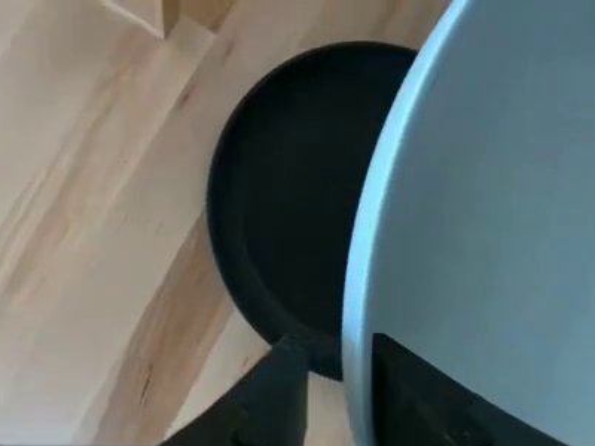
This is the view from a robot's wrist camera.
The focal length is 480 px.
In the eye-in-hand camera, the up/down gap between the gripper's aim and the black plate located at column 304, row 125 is 4 centimetres up.
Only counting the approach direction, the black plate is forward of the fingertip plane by 20 centimetres.
